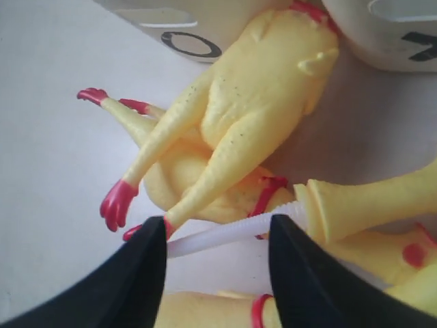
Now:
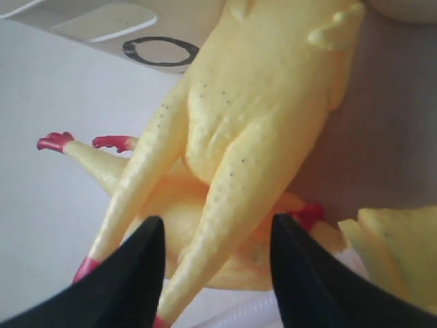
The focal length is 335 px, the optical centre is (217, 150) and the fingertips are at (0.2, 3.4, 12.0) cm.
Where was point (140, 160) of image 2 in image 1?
[169, 122]
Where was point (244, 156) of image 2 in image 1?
[242, 132]
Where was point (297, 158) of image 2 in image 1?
[275, 141]
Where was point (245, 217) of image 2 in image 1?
[235, 170]
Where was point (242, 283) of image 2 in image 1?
[224, 217]
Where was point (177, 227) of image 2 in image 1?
[185, 172]
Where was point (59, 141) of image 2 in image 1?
[98, 96]
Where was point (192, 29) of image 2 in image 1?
[219, 36]
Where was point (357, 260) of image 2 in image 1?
[301, 208]
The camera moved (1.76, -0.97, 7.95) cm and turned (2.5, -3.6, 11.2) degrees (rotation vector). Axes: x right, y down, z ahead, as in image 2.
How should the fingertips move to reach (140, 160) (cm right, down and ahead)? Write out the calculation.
Same point in image 1: (169, 122)
Lens distortion: small
With the camera's turn undone = (169, 122) rotated by (-2.5, 3.6, -11.2) degrees = (187, 144)
Parallax in x = 187 - 140 = 47 px
Pixels from centre = 187 - 217 = -30 px
Depth = (focal length · move right - pixels from centre · move ahead) / parallax = (335 · 1.76 - (-30) · 7.95) / 47 = (589.6 - (-238.5)) / 47 = 828.1 / 47 = 17.6 cm
Right of the camera = (x - centre x) · depth / focal length = (140 - 217) · 17.6 / 335 = -4.0 cm
Down from the camera = (y - centre y) · depth / focal length = (160 - 150) · 17.6 / 335 = 0.5 cm
Offset = (right, down, depth) - fingertips = (-4.0, 0.5, 17.6) - (0.2, 3.4, 12.0) = (-4.2, -2.9, 5.6) cm
Between the fingers? no
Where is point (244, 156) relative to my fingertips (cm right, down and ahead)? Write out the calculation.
Same point in image 1: (242, 132)
Lens distortion: small
With the camera's turn undone = (242, 132) rotated by (-2.5, 3.6, -11.2) degrees = (261, 140)
Parallax in x = 261 - 244 = 17 px
Pixels from centre = 261 - 217 = 44 px
Depth = (focal length · move right - pixels from centre · move ahead) / parallax = (335 · 1.76 - 44 · 7.95) / 17 = (589.6 - 349.8) / 17 = 239.8 / 17 = 14.1 cm
Right of the camera = (x - centre x) · depth / focal length = (244 - 217) · 14.1 / 335 = 1.1 cm
Down from the camera = (y - centre y) · depth / focal length = (156 - 150) · 14.1 / 335 = 0.3 cm
Offset = (right, down, depth) - fingertips = (1.1, 0.3, 14.1) - (0.2, 3.4, 12.0) = (0.9, -3.1, 2.1) cm
Between the fingers? no
